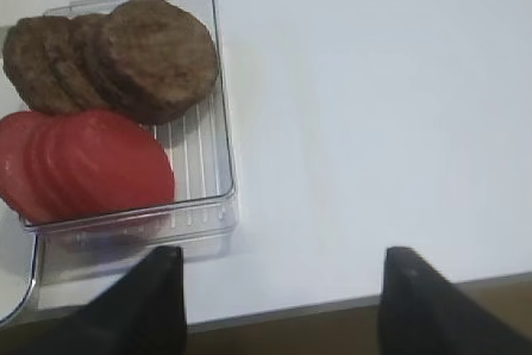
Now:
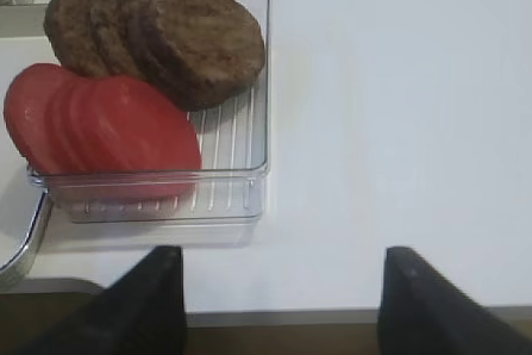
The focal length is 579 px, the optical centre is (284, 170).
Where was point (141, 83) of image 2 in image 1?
[107, 115]
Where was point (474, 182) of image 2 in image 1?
[423, 167]
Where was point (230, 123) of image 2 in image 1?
[195, 133]
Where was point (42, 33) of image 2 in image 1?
out of view
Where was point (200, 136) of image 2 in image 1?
[169, 151]
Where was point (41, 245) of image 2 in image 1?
[42, 279]
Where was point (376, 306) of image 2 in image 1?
[346, 297]
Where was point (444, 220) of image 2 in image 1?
[399, 208]
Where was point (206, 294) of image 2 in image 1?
[195, 307]
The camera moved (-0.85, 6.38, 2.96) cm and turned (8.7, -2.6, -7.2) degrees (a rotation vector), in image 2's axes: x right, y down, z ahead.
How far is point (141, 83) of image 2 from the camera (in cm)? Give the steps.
Match in image 1: (107, 115)
Lens distortion: small
With the camera's turn undone = (107, 115) rotated by (-8.7, 2.6, 7.2) degrees = (139, 183)
Shift in y = 183 - 83 = 100 px
Pixels from centre = 183 - 170 = 13 px
Depth = (focal length * move down - pixels from centre * move ahead) / shift = (579 * 6.38 - 13 * 2.96) / 100 = (3694.02 - 38.48) / 100 = 3655.54 / 100 = 36.6 cm
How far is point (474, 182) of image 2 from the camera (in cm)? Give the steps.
Match in image 1: (423, 167)
Lens distortion: small
With the camera's turn undone = (423, 167) rotated by (-8.7, 2.6, 7.2) degrees = (447, 276)
Shift in y = 276 - 182 = 94 px
Pixels from centre = 276 - 170 = 106 px
Depth = (focal length * move down - pixels from centre * move ahead) / shift = (579 * 6.38 - 106 * 2.96) / 94 = (3694.02 - 313.76) / 94 = 3380.26 / 94 = 36.0 cm
